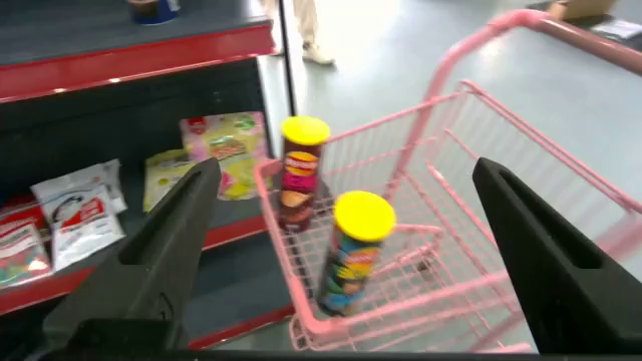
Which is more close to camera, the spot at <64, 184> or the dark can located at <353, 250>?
The nearer to the camera, of the spot at <64, 184> and the dark can located at <353, 250>, is the dark can located at <353, 250>.

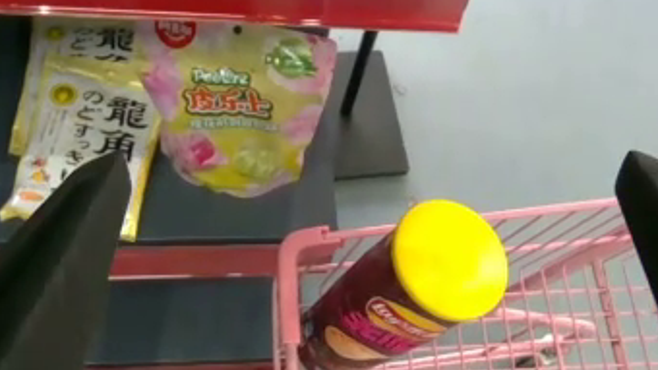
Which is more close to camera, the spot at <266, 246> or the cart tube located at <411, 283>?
The nearer to the camera, of the spot at <266, 246> and the cart tube located at <411, 283>, is the cart tube located at <411, 283>.

